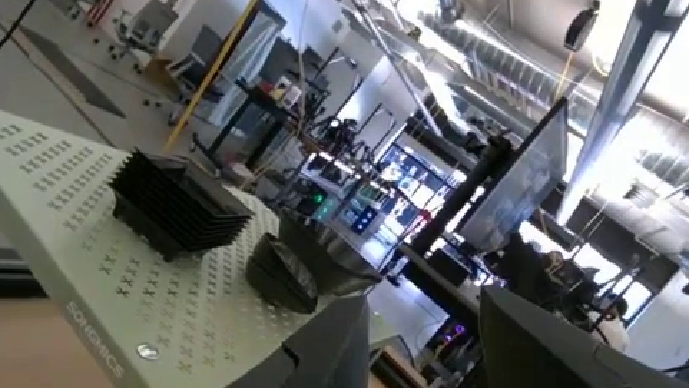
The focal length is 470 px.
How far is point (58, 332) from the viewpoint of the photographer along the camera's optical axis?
0.39 m

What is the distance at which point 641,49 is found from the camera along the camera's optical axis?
2226 mm

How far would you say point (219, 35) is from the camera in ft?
14.42

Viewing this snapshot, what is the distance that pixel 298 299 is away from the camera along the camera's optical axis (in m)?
0.33

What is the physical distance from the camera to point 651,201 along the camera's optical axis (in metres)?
3.94

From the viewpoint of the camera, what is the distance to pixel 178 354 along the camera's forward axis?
0.658ft

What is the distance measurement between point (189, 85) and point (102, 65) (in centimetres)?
73.6

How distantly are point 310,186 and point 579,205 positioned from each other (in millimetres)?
2703

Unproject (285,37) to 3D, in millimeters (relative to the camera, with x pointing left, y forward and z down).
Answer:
(557, 4625, -1504)

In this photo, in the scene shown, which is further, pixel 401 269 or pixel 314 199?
pixel 314 199

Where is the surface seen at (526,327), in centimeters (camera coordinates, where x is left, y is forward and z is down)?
(-3.2, 7.8, 2.3)

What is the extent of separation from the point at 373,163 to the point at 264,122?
1.10m

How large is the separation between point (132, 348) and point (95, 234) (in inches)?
3.40

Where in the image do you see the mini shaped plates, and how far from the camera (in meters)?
(179, 202), 0.259 meters

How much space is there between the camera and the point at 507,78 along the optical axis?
385.8cm

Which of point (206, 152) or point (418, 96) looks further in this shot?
point (418, 96)

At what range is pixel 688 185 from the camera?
128.64 inches

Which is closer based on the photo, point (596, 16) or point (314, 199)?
point (596, 16)
